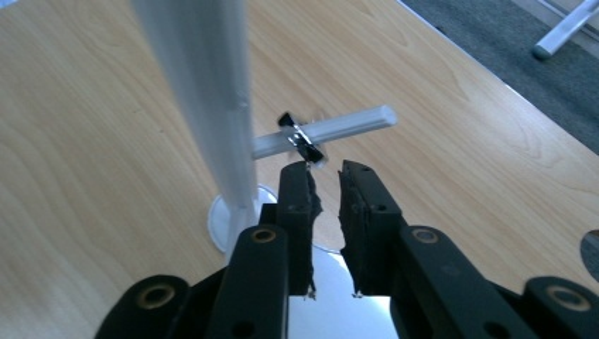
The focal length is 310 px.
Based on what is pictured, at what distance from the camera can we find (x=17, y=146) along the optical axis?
25.3cm

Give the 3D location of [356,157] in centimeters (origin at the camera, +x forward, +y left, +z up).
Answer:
(27.3, -5.1, 1.0)

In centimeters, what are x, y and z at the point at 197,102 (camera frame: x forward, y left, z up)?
(7.1, 2.4, 1.6)

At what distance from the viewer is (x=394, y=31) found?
1.075 ft

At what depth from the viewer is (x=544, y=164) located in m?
0.28

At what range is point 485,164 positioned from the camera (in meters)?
0.28

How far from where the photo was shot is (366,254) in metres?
0.08

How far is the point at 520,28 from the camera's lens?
4.046 ft

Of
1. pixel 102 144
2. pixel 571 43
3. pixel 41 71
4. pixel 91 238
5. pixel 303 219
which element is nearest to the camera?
pixel 303 219

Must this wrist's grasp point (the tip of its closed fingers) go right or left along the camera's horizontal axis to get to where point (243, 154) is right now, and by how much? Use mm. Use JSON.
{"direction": "left", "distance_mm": 27}

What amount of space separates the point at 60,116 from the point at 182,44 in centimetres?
28.2

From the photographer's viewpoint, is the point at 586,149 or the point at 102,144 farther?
the point at 586,149

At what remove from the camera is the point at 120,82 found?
282mm

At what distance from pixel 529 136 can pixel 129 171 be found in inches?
14.39

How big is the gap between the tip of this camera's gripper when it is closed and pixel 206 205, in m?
0.16

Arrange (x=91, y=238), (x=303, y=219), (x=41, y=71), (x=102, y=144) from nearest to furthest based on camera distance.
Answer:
1. (x=303, y=219)
2. (x=91, y=238)
3. (x=102, y=144)
4. (x=41, y=71)

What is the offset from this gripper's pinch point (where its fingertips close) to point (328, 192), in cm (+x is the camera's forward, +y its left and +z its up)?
(14.7, -1.6, -1.3)

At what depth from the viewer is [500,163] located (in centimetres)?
28.1

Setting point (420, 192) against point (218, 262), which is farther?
point (420, 192)

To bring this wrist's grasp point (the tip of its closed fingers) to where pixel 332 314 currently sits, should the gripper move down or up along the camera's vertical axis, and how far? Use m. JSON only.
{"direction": "down", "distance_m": 0.095}

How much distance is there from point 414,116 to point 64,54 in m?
0.34

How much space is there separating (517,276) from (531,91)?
1.18 m

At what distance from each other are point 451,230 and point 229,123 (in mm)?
234

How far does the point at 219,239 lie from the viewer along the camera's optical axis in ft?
0.74

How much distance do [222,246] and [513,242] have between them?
238mm

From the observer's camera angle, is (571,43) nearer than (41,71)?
No

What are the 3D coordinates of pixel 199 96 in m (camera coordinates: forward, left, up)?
(0.069, 0.022, 0.016)
